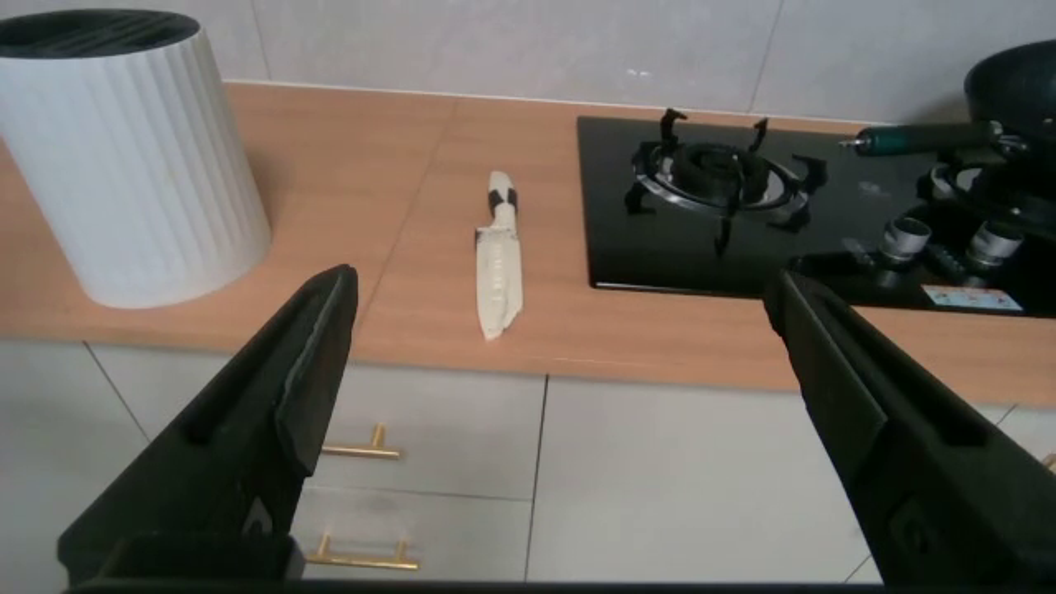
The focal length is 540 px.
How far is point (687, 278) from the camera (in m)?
0.52
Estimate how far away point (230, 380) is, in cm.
9.0
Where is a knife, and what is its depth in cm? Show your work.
Pixel: (497, 271)
Edges: (475, 257), (519, 254)
Apparent size = √((519 - 475)² + (257 - 254)²) = 44 px
Real size ≈ 4.2 cm
Distance = focal length · real size / apparent size = 540 · 4.2 / 44 = 51.5 cm
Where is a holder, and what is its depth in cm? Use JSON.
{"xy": [122, 157], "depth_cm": 36.9}
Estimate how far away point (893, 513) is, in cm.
8.7
